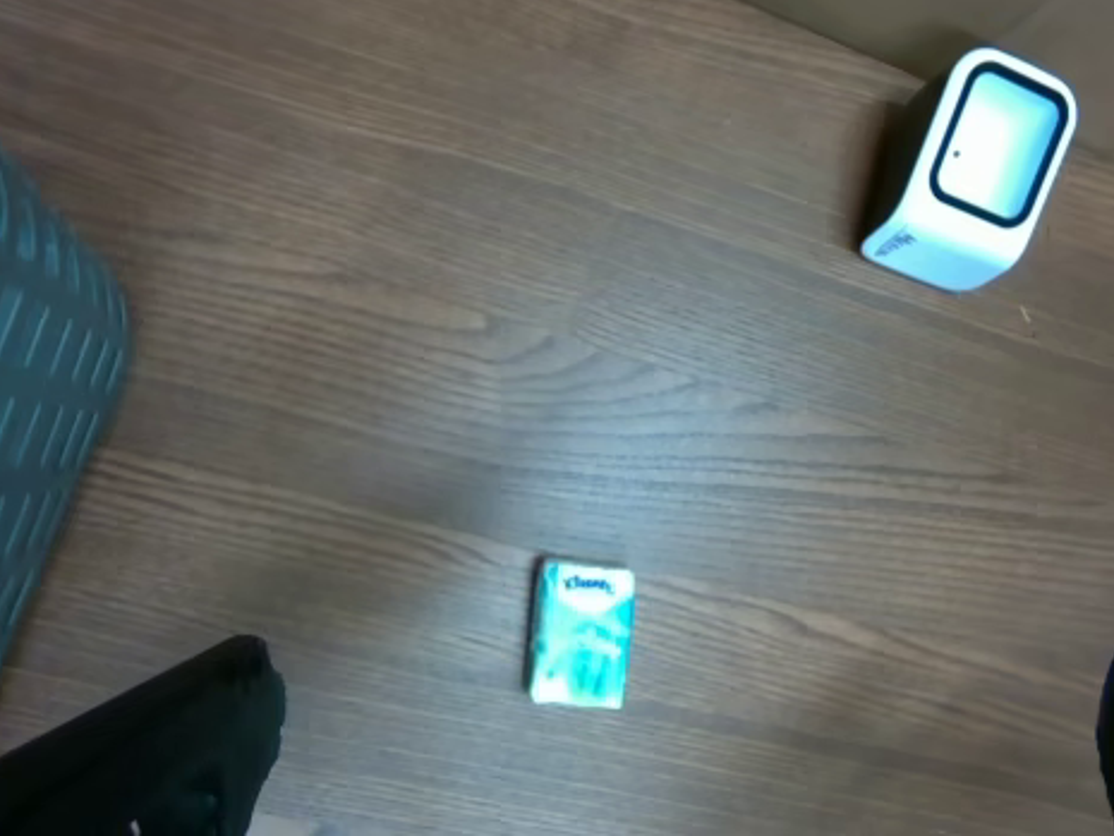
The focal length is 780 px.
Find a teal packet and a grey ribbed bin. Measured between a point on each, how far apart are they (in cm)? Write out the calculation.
Teal packet: at (583, 619), depth ≈ 41.8 cm
Grey ribbed bin: at (8, 307), depth ≈ 24.6 cm
Offset in the image plane ≈ 22.2 cm
Depth offset = 41.8 - 24.6 = 17.2 cm
Distance = sqrt(offset in the image plane^2 + depth offset^2) = sqrt(22.2^2 + 17.2^2) = 28.1 cm
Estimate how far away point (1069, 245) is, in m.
0.56
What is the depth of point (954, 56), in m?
0.52
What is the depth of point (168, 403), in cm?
40.2
